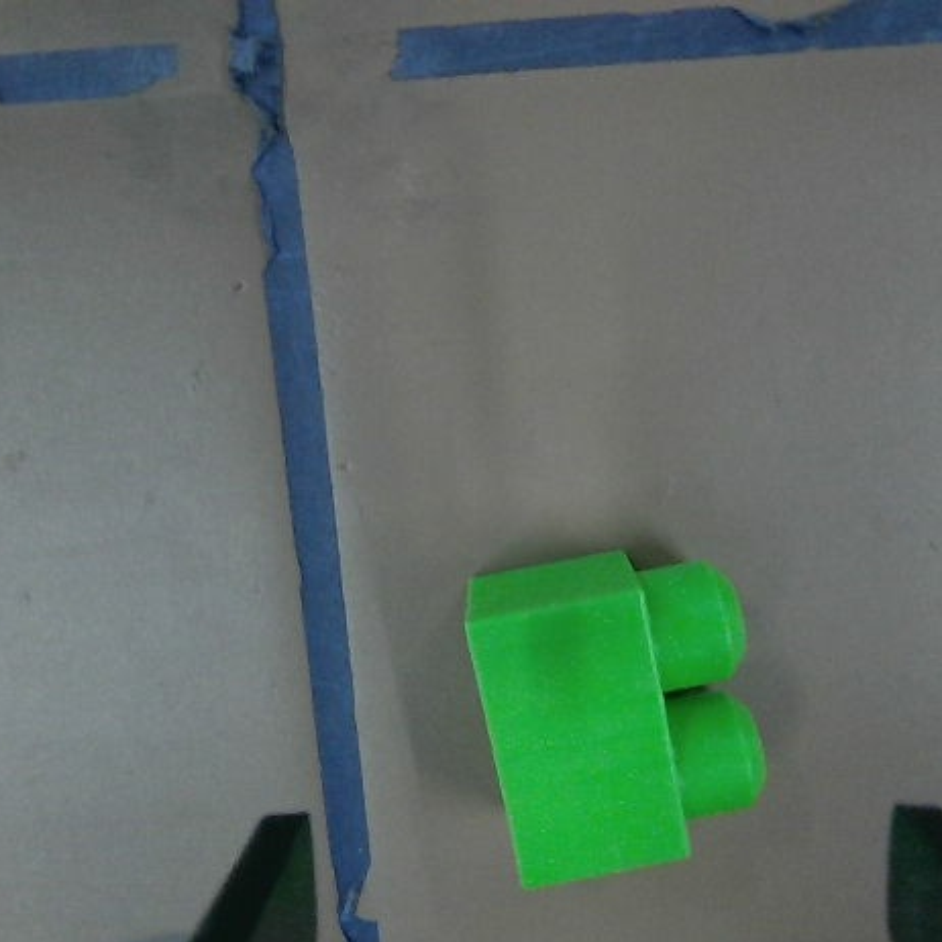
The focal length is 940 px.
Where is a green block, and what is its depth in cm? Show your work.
Position in the image: (594, 737)
Edges: (590, 555), (652, 865)
Apparent size = √((652 − 590)² + (865 − 555)²) = 316 px
Actual size ≈ 6.8 cm
Depth = focal length × actual size ÷ apparent size = 940 × 6.8 ÷ 316 = 20.2 cm
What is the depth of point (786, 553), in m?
0.222
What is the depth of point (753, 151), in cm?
20.3
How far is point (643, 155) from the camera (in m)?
0.203
